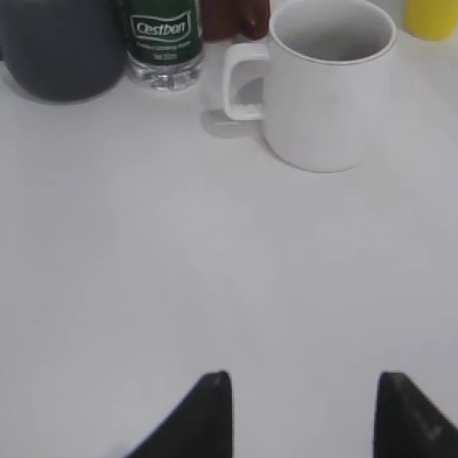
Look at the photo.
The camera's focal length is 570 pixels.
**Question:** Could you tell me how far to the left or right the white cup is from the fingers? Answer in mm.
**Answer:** right by 24

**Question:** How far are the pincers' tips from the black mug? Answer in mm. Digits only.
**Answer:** 368

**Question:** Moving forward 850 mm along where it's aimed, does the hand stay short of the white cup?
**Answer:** no

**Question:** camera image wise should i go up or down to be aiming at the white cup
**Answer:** up

